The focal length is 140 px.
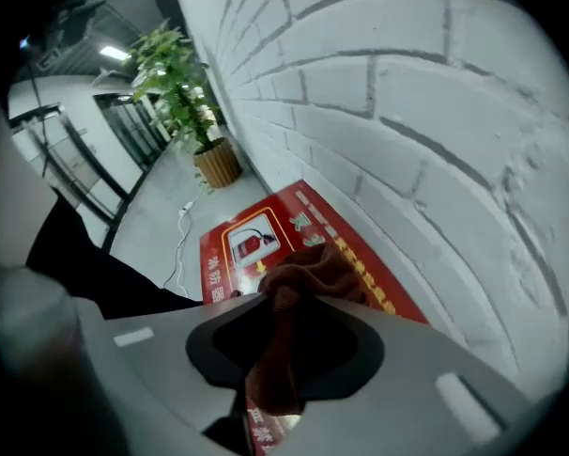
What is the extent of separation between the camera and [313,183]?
0.30m

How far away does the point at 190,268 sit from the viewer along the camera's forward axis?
832mm

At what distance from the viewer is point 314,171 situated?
0.891ft

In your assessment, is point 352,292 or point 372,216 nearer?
point 352,292

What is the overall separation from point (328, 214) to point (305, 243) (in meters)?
0.04

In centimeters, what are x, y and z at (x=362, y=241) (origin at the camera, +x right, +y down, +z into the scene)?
(7.6, 1.3, 12.5)

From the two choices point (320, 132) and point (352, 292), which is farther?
point (320, 132)

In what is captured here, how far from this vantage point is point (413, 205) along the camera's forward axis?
10.6 cm

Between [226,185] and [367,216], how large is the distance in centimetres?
127.2

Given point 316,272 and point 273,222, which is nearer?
point 316,272

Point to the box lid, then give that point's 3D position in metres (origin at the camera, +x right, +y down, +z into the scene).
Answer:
(257, 243), at (-0.031, 0.018, 0.161)

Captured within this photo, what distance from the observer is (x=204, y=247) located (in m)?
0.18

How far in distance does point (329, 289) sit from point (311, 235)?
6.1 centimetres

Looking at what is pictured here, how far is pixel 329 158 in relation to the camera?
0.20 metres

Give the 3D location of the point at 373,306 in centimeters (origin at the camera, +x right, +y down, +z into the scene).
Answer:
(7.0, 6.3, 9.2)

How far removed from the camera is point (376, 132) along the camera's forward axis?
0.11 metres

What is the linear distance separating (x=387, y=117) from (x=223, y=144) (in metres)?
1.25

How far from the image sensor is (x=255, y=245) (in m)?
0.16

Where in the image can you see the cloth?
[311, 270]
